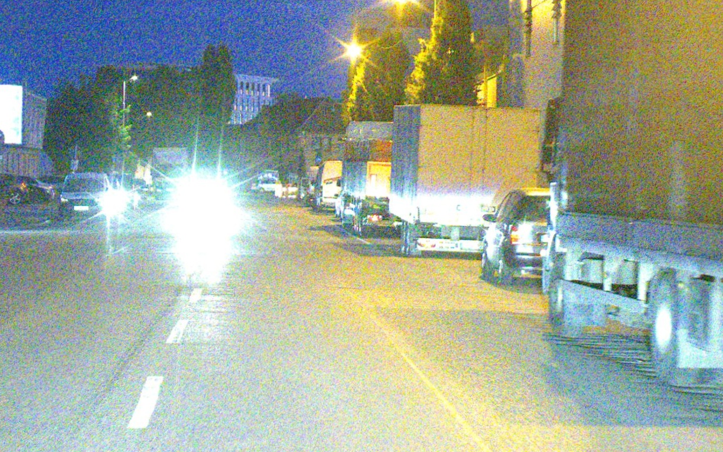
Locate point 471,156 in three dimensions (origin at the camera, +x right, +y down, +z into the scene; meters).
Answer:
(2.33, -1.45, 42.88)

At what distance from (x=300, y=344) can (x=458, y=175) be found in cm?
2411

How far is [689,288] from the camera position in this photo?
16.1m

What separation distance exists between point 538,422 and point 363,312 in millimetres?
11726

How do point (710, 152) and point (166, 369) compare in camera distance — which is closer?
point (710, 152)

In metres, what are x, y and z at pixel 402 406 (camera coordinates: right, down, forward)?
(0.28, 1.23, 13.90)

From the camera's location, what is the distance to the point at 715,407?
47.6ft

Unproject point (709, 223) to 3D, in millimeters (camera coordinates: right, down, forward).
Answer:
(2568, -23, 15036)

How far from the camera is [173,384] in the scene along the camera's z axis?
49.1 ft

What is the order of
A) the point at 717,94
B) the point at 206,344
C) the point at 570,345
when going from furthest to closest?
the point at 570,345 > the point at 206,344 > the point at 717,94

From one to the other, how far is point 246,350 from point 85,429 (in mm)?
5811

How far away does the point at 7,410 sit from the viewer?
13.3m

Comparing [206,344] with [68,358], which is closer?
[68,358]

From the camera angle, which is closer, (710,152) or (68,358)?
(710,152)

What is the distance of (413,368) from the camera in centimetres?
1672

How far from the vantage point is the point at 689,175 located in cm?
1568

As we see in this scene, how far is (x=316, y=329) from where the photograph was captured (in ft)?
69.5

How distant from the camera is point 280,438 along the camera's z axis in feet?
39.6

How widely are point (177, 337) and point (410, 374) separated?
3.68 m

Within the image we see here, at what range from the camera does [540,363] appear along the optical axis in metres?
17.9

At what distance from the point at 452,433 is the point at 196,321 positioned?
9672 mm

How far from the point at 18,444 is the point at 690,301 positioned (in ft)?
20.7

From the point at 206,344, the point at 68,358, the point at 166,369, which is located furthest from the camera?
the point at 206,344
